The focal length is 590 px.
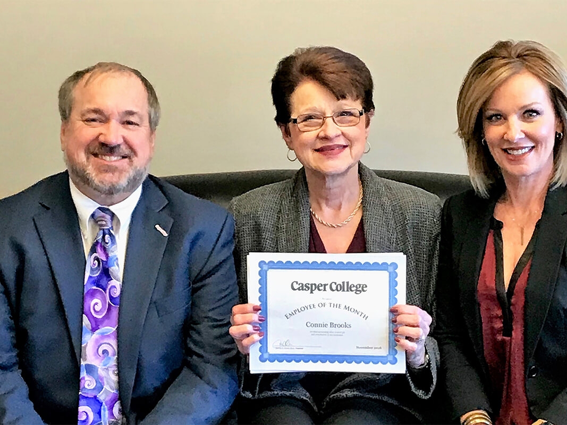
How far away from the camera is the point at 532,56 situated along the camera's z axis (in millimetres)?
1531

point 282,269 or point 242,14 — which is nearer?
point 282,269

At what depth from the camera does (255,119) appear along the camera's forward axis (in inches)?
95.7

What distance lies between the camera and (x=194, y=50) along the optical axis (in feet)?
7.79

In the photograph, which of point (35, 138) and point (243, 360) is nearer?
point (243, 360)

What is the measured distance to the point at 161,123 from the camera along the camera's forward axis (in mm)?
2462

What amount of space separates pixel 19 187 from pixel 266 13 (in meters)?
1.29

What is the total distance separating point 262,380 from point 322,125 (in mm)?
756

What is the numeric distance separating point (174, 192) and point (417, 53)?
1.17 m

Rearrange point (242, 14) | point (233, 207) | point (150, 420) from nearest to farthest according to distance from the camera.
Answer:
point (150, 420) → point (233, 207) → point (242, 14)

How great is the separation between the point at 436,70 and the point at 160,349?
1503 millimetres

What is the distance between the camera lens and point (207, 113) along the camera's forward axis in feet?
7.97

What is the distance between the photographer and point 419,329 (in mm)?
1492

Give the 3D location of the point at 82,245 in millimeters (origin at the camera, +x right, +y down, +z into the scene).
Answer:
(-529, 86, 1577)

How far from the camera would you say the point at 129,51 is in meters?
2.39

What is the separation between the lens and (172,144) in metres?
2.48

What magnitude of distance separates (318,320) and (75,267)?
0.64 metres

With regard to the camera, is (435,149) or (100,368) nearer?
(100,368)

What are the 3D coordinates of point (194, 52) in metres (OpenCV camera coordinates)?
(-0.35, -0.64, 2.38)

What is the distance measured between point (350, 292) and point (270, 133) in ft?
3.63

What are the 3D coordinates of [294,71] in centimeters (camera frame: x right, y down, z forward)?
(3, -41, 172)

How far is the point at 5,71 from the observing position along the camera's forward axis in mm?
2446

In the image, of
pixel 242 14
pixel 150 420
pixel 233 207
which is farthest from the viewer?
pixel 242 14
